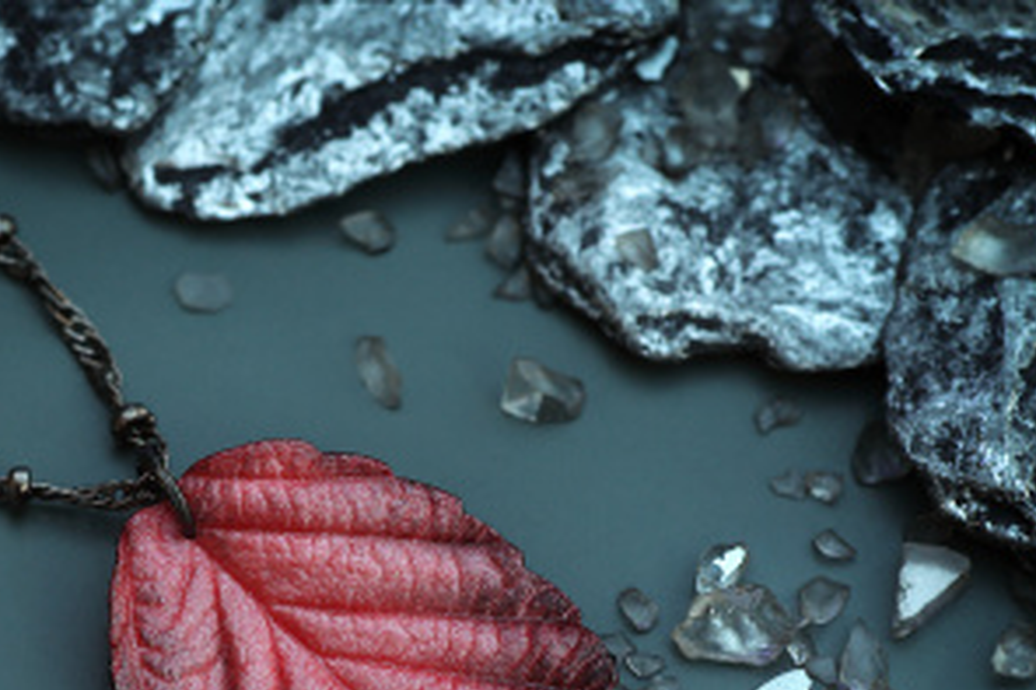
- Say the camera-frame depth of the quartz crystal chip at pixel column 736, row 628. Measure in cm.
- About 18.0 centimeters from the camera.
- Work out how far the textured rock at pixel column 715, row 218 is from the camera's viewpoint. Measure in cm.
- The camera is 18.6 centimeters from the textured rock at pixel column 715, row 218.
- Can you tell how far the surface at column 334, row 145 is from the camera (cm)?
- That's 18.7 centimeters.
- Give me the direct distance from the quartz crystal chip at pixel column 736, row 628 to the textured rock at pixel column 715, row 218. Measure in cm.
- It's about 2.8 centimeters.
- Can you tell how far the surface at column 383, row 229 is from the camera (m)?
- Around 0.191 meters.
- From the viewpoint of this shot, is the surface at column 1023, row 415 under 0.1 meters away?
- no
